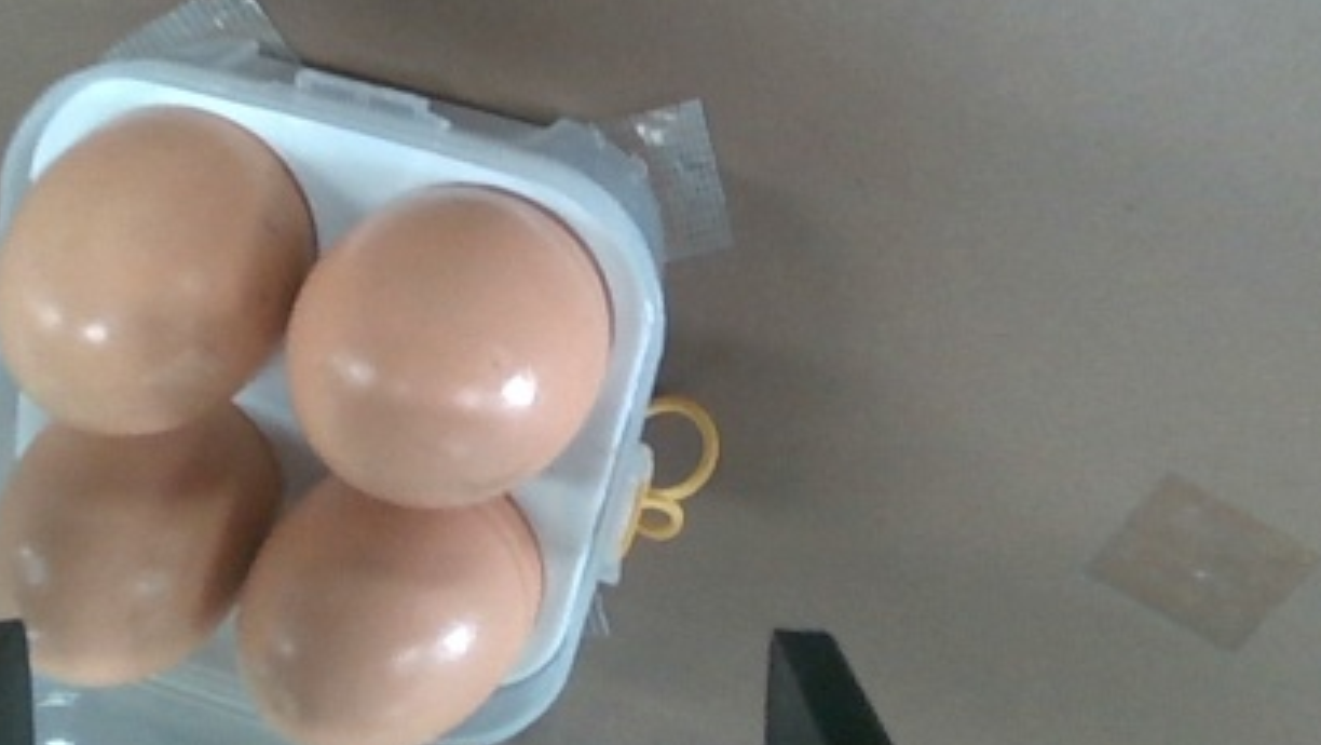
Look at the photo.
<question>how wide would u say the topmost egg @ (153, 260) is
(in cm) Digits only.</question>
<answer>5</answer>
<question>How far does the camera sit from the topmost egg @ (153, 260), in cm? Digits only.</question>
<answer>17</answer>
